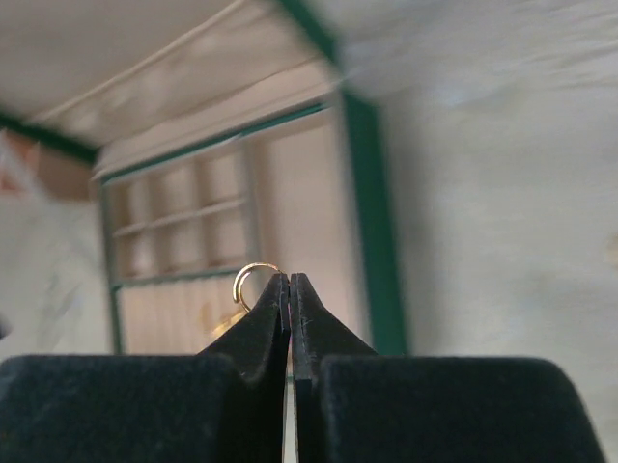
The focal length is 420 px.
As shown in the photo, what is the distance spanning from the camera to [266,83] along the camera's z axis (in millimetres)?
252

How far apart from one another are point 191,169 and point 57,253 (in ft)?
0.943

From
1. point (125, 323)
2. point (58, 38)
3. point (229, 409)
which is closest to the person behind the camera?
point (229, 409)

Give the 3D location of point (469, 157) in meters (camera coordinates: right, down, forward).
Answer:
(0.094, -0.043, 0.251)

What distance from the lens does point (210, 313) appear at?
281 mm

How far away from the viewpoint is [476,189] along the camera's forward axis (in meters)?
0.249

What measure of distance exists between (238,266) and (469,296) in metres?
0.144

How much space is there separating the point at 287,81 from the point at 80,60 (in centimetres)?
12.1

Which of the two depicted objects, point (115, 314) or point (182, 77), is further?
point (115, 314)

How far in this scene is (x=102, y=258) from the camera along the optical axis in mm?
333

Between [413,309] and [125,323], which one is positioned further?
[125,323]

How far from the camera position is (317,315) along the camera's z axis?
10.1 cm

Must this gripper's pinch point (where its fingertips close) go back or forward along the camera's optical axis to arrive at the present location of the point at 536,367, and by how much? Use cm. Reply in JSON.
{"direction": "back", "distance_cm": 11.5}

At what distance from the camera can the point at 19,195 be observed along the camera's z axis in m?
0.384

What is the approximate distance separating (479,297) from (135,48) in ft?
0.792

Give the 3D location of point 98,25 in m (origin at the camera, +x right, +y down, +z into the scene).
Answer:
(-0.110, -0.107, 0.213)

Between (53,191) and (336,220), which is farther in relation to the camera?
(53,191)

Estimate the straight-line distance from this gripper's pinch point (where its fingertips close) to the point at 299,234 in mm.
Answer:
114

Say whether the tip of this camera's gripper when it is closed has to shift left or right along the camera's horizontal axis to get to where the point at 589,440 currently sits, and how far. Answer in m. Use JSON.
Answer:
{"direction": "right", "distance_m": 0.028}

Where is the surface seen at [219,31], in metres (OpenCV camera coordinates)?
(-0.046, -0.103, 0.214)

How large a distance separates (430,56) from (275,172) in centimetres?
11.9

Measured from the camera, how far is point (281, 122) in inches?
9.86

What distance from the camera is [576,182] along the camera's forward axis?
0.224 meters

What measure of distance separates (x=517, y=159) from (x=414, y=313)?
10.8 centimetres

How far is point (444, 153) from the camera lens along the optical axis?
0.258 m

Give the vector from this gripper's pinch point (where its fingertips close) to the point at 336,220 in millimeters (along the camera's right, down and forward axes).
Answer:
(23, -24, 99)

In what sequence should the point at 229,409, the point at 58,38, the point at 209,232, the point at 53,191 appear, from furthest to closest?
the point at 53,191
the point at 209,232
the point at 58,38
the point at 229,409
